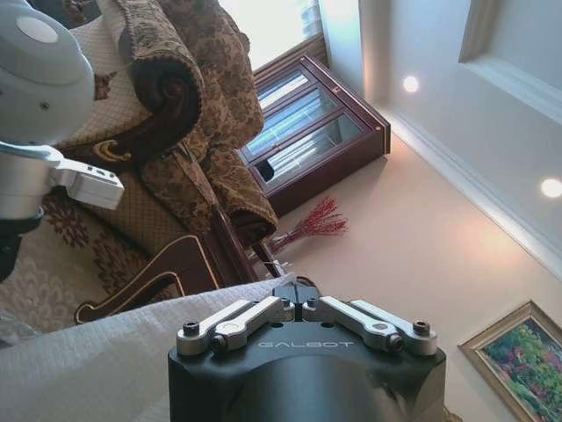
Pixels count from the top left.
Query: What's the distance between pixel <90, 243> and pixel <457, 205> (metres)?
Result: roughly 3.029m
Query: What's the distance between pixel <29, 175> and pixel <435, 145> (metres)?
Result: roughly 3.798m
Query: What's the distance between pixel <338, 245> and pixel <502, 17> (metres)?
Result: roughly 2.126m
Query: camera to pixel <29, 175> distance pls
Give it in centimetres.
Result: roughly 26.9cm
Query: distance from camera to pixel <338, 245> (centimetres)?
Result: roughly 324.6cm
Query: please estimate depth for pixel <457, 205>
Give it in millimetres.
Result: roughly 3162mm
